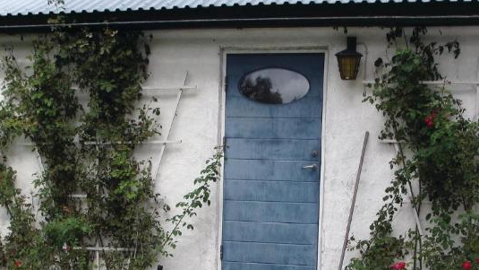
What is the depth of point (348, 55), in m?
5.80
